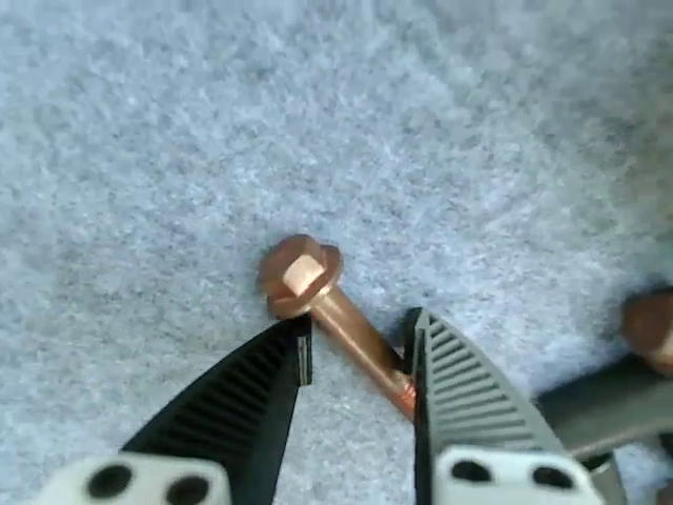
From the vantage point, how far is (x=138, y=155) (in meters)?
0.115

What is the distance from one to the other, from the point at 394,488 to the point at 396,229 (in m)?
0.093

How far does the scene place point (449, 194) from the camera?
4.52 inches

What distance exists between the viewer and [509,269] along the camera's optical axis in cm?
12.3

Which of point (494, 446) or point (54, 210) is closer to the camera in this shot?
point (494, 446)

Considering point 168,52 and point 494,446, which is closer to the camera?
point 494,446

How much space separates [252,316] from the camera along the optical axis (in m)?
0.134

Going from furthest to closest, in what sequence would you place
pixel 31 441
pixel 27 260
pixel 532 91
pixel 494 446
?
pixel 31 441, pixel 27 260, pixel 532 91, pixel 494 446

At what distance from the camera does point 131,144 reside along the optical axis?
11.4 centimetres

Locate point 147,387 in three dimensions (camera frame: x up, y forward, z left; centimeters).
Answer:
(-4.4, 14.9, 5.6)

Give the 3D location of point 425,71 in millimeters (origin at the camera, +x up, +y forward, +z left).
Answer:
(38, 103, -21)

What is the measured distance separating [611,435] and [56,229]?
0.155m

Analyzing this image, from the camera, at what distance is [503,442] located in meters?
0.081

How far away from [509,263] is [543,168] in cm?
2.5

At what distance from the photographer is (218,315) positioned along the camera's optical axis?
0.442ft

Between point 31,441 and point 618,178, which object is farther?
point 31,441

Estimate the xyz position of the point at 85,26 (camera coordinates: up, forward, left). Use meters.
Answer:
(0.047, 0.103, 0.052)

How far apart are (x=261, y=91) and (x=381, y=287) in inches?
2.29

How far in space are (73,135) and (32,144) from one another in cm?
1.1

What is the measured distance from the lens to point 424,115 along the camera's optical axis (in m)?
0.107

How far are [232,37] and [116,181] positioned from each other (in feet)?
0.150

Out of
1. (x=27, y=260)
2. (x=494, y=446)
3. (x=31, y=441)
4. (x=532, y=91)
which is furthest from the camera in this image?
(x=31, y=441)

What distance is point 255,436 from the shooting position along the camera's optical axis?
0.087 m
